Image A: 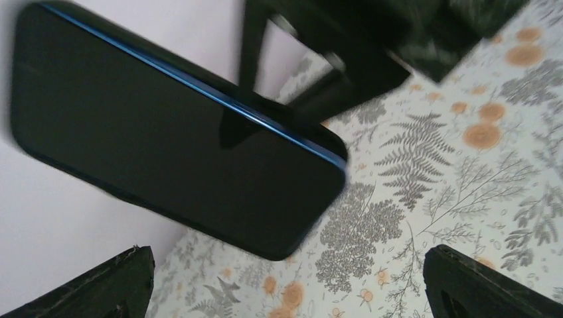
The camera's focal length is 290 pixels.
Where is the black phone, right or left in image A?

left

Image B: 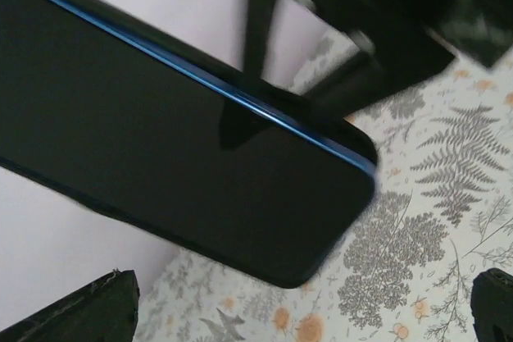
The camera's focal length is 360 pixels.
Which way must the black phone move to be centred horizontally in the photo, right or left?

right

